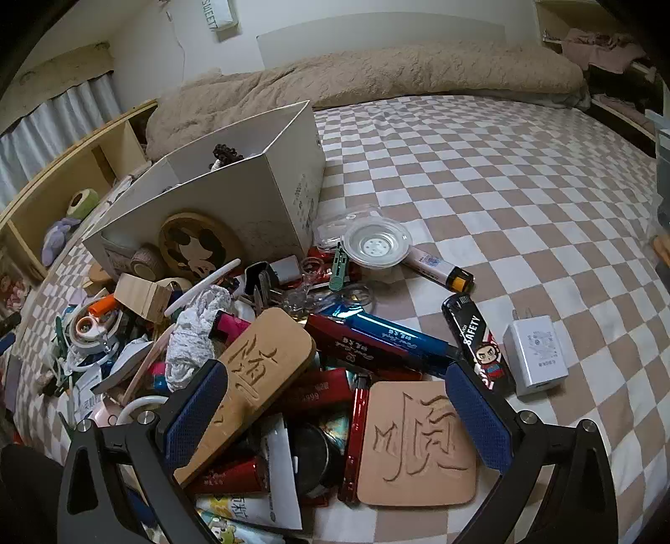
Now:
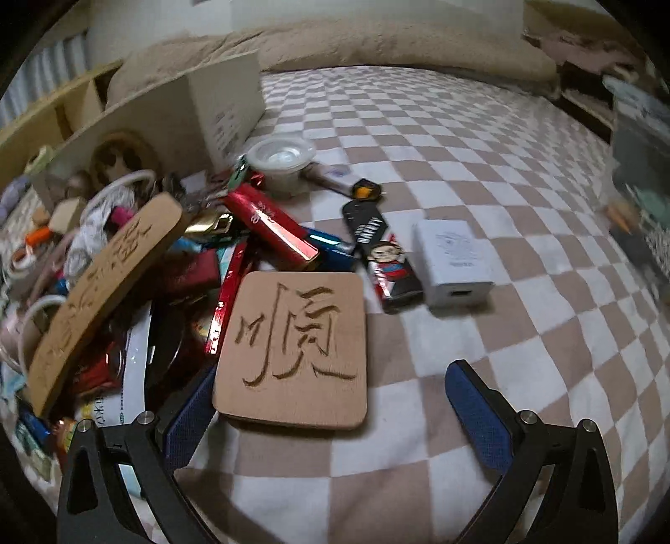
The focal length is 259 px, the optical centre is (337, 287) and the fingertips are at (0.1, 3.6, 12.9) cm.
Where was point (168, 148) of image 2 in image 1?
[250, 230]
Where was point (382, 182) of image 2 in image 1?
[470, 266]
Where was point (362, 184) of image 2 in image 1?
[456, 274]
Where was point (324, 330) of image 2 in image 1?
[445, 434]
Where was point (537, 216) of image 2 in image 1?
[598, 280]
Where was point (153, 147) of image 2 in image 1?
[232, 228]
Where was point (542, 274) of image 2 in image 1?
[602, 347]
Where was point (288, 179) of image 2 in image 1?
[386, 270]
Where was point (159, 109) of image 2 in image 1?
[237, 192]
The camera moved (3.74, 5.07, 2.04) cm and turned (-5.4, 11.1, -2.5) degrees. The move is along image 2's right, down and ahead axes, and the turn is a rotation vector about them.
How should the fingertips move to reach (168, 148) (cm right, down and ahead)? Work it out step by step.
In image 1: (250, 230)
Lens distortion: too large to triangulate
Depth by eye ≈ 16.7 cm
Right of the camera ≈ -14.9 cm
Down from the camera ≈ -12.3 cm
Offset = (right, down, depth) − fingertips = (-14.9, -12.3, 16.7) − (0.1, 3.6, 12.9) = (-15.0, -15.9, 3.8) cm
Between the fingers? no
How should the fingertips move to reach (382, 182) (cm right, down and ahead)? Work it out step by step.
In image 1: (470, 266)
Lens distortion: too large to triangulate
Depth by eye ≈ 19.7 cm
Right of the camera ≈ 3.7 cm
Down from the camera ≈ -8.6 cm
Offset = (right, down, depth) − fingertips = (3.7, -8.6, 19.7) − (0.1, 3.6, 12.9) = (3.6, -12.2, 6.8) cm
Between the fingers? no
